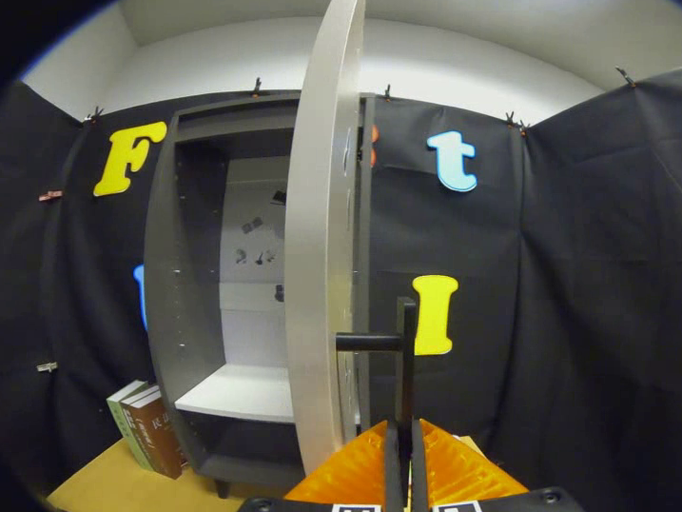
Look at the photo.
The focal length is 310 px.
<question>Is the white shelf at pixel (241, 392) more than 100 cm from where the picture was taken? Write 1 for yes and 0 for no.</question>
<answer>0</answer>
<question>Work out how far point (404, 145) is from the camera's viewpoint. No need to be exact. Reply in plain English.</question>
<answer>I'd say 121 cm.</answer>
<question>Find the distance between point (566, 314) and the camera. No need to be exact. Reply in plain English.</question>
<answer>Looks like 90 cm.</answer>
